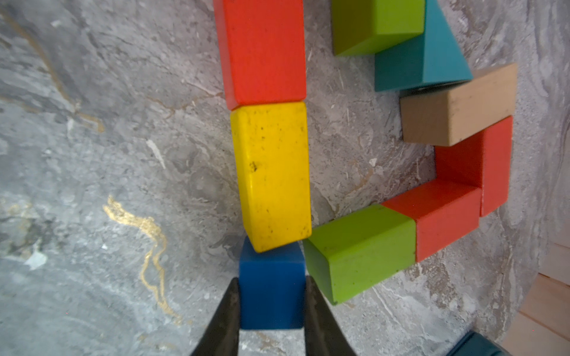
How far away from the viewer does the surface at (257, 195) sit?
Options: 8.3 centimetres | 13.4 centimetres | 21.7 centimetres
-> 8.3 centimetres
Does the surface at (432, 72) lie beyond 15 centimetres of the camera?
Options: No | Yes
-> No
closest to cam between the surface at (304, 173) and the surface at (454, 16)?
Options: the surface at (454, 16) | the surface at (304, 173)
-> the surface at (304, 173)
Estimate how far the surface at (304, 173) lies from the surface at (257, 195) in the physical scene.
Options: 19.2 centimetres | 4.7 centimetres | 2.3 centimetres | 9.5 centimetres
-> 2.3 centimetres
